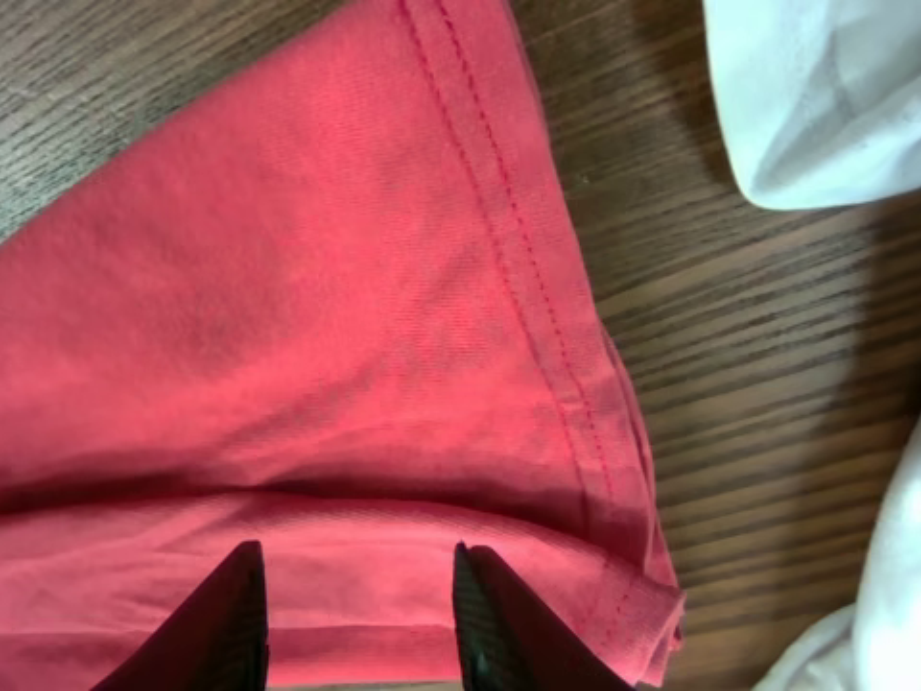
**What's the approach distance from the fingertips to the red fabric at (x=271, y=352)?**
Roughly 6 cm ahead of the tips.

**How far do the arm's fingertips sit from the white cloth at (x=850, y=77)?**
12 cm, roughly.

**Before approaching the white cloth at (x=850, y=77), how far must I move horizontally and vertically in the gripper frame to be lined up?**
You'd move 9 cm to the right and 7 cm up.

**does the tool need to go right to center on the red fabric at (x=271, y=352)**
Nope.

